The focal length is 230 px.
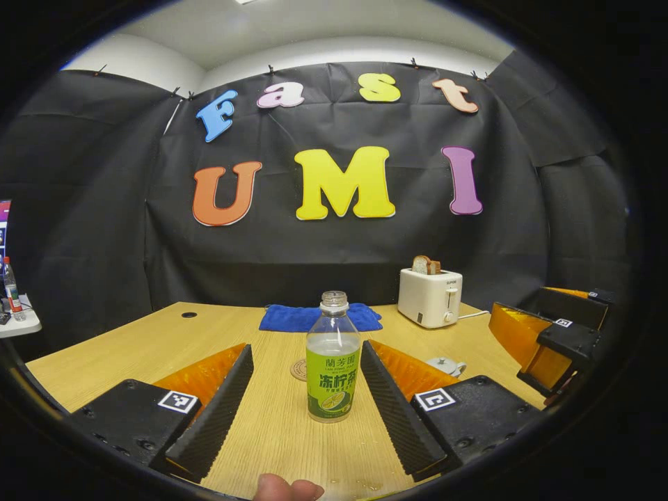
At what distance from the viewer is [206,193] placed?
745mm

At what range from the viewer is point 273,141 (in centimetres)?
77.6

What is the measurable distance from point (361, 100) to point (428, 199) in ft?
1.860

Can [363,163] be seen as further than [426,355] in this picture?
Yes

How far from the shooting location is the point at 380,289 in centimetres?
73.8

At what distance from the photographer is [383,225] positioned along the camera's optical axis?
0.723 meters

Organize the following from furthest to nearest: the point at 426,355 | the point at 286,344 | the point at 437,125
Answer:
the point at 437,125 > the point at 286,344 > the point at 426,355

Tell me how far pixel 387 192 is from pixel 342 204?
169 millimetres

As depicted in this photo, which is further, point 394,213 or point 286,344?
point 394,213

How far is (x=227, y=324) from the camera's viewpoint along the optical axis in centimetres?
52.8

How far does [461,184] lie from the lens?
0.723m

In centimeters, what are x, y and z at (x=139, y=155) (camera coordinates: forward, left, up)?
(60.5, 83.1, 49.6)

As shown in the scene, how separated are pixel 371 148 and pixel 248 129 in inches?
21.13

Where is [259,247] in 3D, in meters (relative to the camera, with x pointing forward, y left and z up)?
(0.720, 0.252, 0.013)

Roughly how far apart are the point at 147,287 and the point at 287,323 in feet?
2.107

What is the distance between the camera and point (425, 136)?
2.431 ft

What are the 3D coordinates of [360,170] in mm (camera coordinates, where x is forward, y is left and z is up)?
(735, -98, 320)

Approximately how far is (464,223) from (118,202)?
1.334 m

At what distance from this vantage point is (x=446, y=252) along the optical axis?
0.747 m

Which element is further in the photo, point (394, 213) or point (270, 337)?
point (394, 213)

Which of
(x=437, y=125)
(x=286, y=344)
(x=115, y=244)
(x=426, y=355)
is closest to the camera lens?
(x=426, y=355)

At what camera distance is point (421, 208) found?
722mm

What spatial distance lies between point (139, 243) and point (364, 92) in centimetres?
121.4
